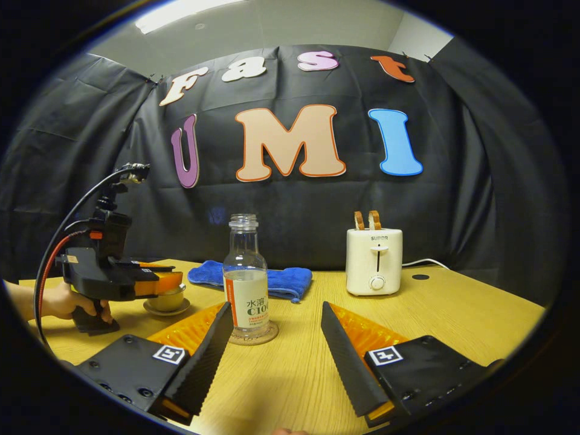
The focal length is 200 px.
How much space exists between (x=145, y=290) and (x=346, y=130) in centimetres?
71.1

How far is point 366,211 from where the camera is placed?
0.58 meters

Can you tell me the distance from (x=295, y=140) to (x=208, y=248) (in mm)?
539

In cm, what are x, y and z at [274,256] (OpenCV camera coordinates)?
(-5.2, 15.1, 64.5)

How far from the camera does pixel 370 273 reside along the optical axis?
0.38 m

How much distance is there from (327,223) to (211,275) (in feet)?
1.28

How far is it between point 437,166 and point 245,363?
791 millimetres

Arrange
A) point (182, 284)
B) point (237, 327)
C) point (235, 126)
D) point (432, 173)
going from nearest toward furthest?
1. point (237, 327)
2. point (182, 284)
3. point (432, 173)
4. point (235, 126)

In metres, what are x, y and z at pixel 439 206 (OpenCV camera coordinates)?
(0.519, -0.046, 0.527)

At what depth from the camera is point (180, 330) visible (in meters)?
0.09

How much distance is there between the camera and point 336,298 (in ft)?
1.32

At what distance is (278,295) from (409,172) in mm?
583

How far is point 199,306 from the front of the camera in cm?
33.4

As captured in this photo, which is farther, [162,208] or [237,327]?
[162,208]

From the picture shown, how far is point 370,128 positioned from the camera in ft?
1.85

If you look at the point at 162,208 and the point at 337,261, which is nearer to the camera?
the point at 337,261

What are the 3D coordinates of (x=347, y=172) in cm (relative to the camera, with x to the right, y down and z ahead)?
(18.2, -16.3, 58.4)

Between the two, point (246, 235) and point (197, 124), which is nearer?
point (246, 235)

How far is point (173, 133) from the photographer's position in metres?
0.68

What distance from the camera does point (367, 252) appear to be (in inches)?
15.10

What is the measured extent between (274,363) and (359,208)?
53.1cm

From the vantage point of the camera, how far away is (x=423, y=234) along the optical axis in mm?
549

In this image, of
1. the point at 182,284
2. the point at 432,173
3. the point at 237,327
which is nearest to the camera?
the point at 237,327
